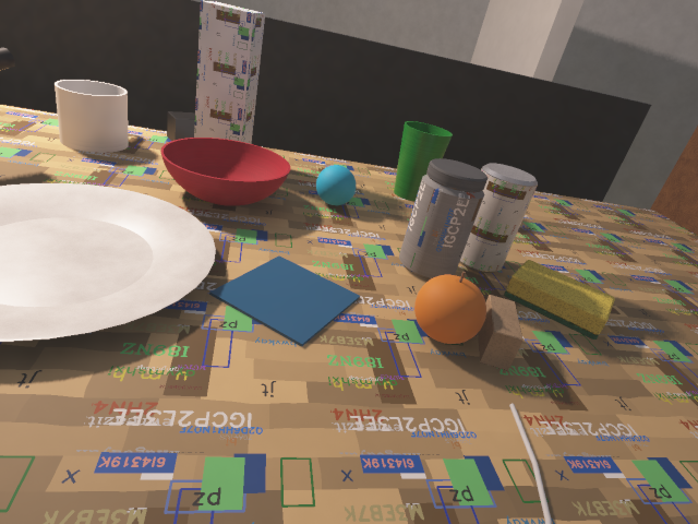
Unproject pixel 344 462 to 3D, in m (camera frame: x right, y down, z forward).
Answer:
(-0.003, 0.127, 0.291)

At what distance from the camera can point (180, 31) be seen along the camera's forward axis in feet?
2.86

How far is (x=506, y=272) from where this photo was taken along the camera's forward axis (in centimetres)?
58.6

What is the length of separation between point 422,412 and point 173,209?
343 millimetres

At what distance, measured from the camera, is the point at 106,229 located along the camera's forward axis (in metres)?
0.47

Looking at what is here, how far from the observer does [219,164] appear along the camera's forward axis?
25.60 inches

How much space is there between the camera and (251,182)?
0.53 m

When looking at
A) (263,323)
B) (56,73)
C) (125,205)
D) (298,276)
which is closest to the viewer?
(263,323)

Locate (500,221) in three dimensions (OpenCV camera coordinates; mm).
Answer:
(176, -48, 533)

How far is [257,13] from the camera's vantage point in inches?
24.61

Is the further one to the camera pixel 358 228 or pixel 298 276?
pixel 358 228

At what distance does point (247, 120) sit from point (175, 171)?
199 millimetres

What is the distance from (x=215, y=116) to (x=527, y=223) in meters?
0.53

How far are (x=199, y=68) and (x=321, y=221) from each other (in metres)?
0.28

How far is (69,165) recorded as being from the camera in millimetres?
590

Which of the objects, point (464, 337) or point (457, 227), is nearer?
point (464, 337)

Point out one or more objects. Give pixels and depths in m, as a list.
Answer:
- tile (287,298): 0.428 m
- box (227,71): 0.642 m
- jar (442,217): 0.483 m
- sponge (561,298): 0.493 m

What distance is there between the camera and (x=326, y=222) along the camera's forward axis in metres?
0.60
